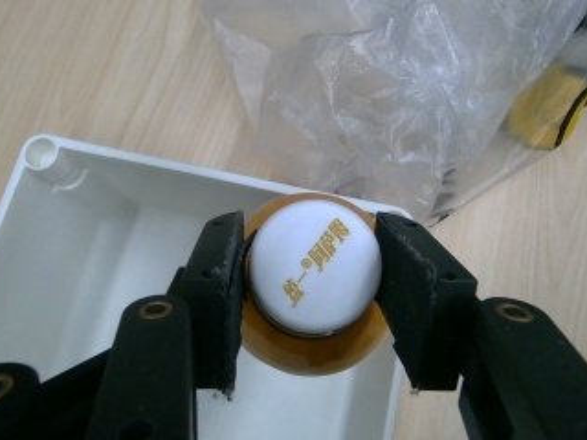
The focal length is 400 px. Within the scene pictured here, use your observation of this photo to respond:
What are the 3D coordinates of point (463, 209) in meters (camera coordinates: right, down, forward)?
(0.111, -0.007, 0.265)

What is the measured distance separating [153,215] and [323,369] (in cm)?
19.4

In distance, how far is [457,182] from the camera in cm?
25.4

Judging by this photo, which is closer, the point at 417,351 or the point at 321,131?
the point at 417,351

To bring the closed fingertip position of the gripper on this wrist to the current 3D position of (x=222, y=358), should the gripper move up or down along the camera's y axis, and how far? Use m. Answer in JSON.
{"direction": "down", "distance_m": 0.019}

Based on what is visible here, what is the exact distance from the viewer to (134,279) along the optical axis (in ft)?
0.83

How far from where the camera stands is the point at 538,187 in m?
0.27

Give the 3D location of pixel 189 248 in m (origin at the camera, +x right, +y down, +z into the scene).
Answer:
(-0.068, 0.019, 0.257)

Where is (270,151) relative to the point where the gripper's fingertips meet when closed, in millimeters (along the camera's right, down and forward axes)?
(-18, -47, 118)

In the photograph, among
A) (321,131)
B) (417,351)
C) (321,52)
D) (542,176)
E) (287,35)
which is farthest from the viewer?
(542,176)

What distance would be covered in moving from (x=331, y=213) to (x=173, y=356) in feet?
0.17

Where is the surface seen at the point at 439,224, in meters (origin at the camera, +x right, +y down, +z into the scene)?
(0.094, 0.003, 0.262)

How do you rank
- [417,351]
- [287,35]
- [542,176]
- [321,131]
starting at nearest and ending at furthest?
[417,351] < [321,131] < [287,35] < [542,176]

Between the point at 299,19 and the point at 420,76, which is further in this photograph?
the point at 299,19

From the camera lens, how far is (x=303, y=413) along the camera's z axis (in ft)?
0.77

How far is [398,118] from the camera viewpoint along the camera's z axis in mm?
197

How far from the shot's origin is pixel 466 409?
2.88 inches

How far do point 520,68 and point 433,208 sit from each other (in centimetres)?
8.9

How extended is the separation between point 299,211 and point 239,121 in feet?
0.66

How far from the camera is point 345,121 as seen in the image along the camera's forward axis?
0.20 metres

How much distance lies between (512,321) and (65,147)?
20.1cm

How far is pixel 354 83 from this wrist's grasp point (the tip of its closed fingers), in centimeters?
10.5

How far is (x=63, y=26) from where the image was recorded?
301mm

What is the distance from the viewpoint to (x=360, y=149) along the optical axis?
202 millimetres

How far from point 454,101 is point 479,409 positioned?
0.580 ft

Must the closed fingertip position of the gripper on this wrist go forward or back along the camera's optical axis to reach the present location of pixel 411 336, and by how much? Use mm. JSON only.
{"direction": "back", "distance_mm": 32}

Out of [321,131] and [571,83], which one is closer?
[321,131]
